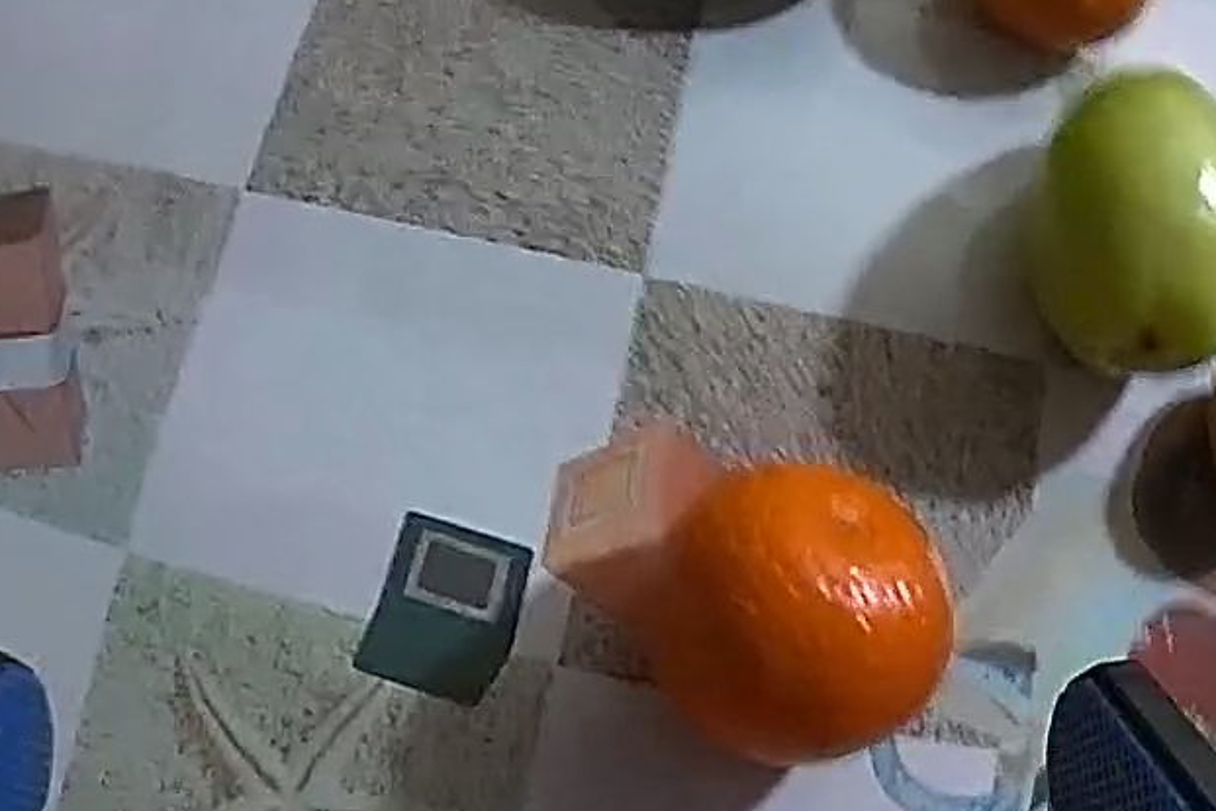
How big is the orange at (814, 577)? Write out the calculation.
Physical span: about 3.8 cm
Edges: (770, 765), (841, 469)
Apparent span = sqrt((841 - 770)^2 + (765 - 469)^2) = 304 px
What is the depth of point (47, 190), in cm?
19.4
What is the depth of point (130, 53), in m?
0.204
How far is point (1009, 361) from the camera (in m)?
0.183
